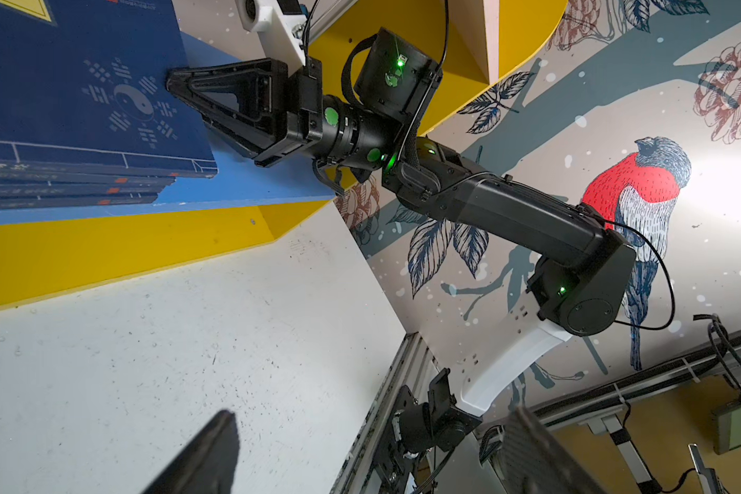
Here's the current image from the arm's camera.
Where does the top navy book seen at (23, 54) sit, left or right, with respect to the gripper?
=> I'm going with left.
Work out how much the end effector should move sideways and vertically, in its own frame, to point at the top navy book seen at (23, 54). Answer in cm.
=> Move 16.7 cm to the left and 7.8 cm up.
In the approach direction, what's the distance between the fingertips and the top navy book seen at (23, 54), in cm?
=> Around 12.9 cm to go.
